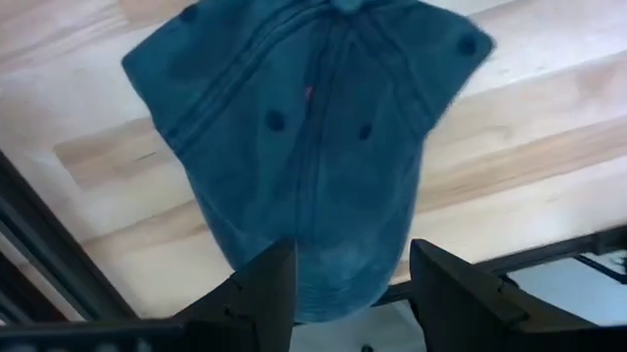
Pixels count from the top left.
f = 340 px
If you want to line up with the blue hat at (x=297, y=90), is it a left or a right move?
Left
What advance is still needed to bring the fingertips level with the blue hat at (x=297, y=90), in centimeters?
8.2 cm
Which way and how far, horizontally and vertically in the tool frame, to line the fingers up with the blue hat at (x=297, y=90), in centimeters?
Left 2.6 cm; up 4.6 cm
